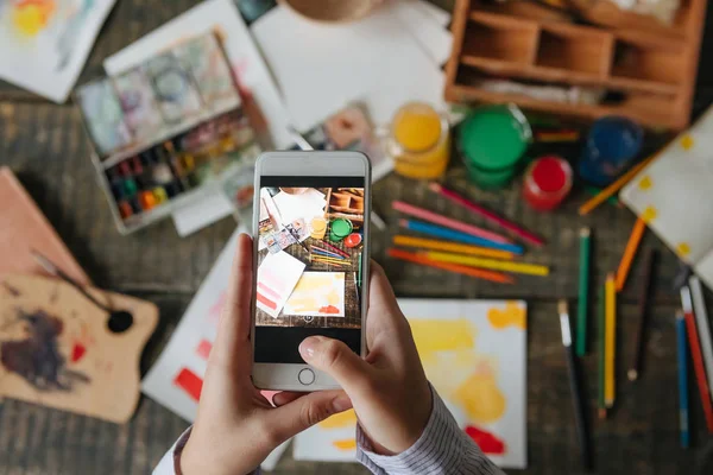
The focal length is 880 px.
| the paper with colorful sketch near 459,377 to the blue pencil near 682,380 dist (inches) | 11 |
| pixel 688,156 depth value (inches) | 44 |
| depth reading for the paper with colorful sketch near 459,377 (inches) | 43 |
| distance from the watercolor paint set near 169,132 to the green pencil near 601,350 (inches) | 24 |
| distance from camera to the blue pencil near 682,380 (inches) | 42 |
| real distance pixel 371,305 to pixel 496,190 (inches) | 12 |
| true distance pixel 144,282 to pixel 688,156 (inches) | 28 |
